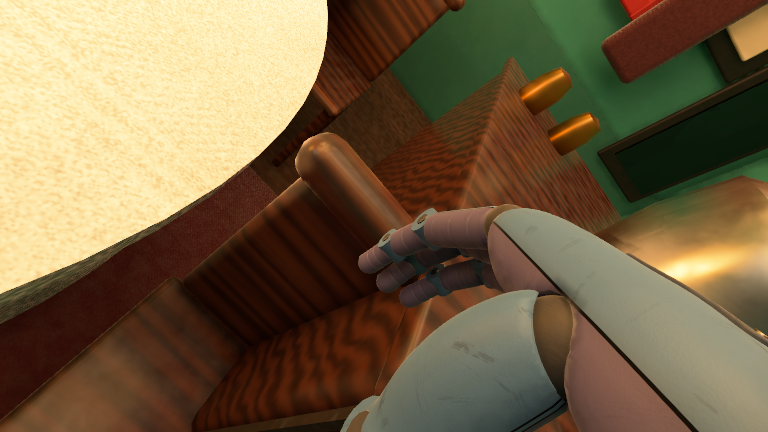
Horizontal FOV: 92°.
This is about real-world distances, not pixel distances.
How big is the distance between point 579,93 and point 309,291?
271.6cm

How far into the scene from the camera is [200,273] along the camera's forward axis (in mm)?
703

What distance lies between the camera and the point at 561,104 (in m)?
2.711

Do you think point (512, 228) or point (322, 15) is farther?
point (322, 15)

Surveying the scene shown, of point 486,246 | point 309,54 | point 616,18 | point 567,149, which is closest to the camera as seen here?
point 486,246

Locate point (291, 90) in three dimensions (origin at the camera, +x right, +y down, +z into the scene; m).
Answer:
(-0.198, -0.268, 0.790)

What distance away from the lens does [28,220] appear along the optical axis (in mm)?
392

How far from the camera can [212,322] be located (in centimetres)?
77.8

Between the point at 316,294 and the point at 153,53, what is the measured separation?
1.526 feet

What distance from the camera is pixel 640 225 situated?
70.5 centimetres

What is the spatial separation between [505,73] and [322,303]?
95.6cm

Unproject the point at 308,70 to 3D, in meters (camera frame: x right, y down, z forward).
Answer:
(-0.177, -0.341, 0.865)

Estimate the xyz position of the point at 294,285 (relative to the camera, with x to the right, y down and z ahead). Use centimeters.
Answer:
(-15.0, 11.6, 61.8)

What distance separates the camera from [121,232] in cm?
44.8

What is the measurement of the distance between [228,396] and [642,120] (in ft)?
10.034

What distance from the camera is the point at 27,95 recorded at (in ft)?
1.443

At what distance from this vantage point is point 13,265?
369 millimetres

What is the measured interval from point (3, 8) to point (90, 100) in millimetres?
140

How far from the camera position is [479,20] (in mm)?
2599

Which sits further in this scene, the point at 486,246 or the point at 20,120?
the point at 20,120

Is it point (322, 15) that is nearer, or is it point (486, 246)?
point (486, 246)

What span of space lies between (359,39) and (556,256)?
5.596 ft

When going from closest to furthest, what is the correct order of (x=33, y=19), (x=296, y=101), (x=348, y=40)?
(x=33, y=19), (x=296, y=101), (x=348, y=40)
